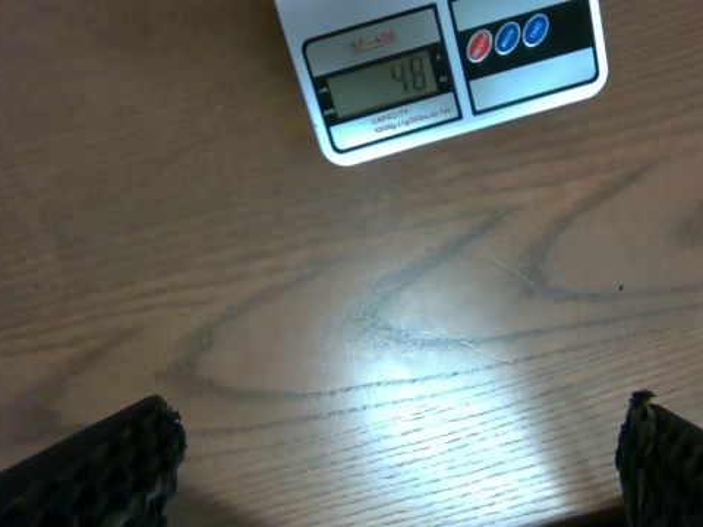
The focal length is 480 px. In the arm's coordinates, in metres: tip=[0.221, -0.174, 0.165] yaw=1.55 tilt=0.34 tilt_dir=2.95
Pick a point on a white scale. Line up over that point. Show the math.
White scale: pixel (422, 70)
Where the gripper would land: (384, 285)
Error right in the picture ~ 0.018 m
Error up in the picture ~ 0.111 m
Picture right, in the arm's axes = (cos(yaw), sin(yaw)) = (cos(1.55), sin(1.55)) = (0.021, 1.000)
Picture up, in the arm's axes = (-sin(yaw), cos(yaw)) = (-1.000, 0.021)
Move = error right * picture right + error up * picture up = 0.018 * (0.021, 1.000) + 0.111 * (-1.000, 0.021) = (-0.111, 0.020) m
Goal = tip + move = (0.221, -0.174) + (-0.111, 0.020) = (0.110, -0.154) m
Distance to move = sqrt((-0.111)**2 + 0.020**2) = 0.113 m
Lined up before moving (within 0.02 m)? 0.113 >= 0.02, so no
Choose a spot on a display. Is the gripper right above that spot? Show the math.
Display: pixel (396, 81)
Where the gripper would land: (384, 285)
Error right in the picture ~ 0.005 m
Error up in the picture ~ 0.106 m
Picture right, in the arm's axes = (cos(yaw), sin(yaw)) = (cos(1.55), sin(1.55)) = (0.021, 1.000)
Picture up, in the arm's axes = (-sin(yaw), cos(yaw)) = (-1.000, 0.021)
Move = error right * picture right + error up * picture up = 0.005 * (0.021, 1.000) + 0.106 * (-1.000, 0.021) = (-0.106, 0.007) m
Goal = tip + move = (0.221, -0.174) + (-0.106, 0.007) = (0.115, -0.167) m
Distance to move = sqrt((-0.106)**2 + 0.007**2) = 0.106 m
Lined up (within 0.02 m)? 0.106 >= 0.02, so no
